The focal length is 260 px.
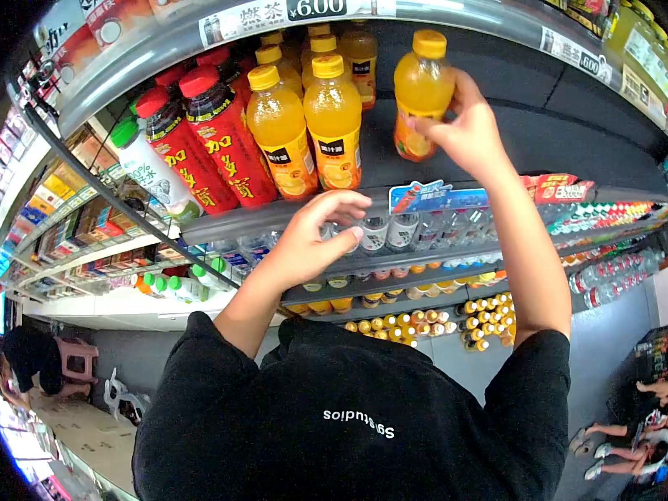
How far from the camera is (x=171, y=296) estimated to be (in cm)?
71.5

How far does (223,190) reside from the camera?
0.34m

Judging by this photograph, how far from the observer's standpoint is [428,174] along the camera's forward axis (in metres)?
0.36

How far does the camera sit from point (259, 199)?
356 mm

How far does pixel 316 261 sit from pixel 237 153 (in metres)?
0.16

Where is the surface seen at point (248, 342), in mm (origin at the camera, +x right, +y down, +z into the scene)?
(-118, 123, 322)

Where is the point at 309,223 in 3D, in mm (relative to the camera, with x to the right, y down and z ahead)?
(-25, -28, 265)

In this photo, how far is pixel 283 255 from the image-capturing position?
273 millimetres

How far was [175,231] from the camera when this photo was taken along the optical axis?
38.4 centimetres

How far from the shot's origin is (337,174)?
0.33 m

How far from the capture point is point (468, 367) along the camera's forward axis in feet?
4.14

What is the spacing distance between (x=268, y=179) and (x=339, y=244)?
0.16 metres

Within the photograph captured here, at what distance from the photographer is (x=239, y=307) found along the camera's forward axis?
0.975ft

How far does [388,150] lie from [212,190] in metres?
0.28

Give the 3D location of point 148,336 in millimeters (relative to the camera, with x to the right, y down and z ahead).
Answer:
(-1339, 591, 1409)
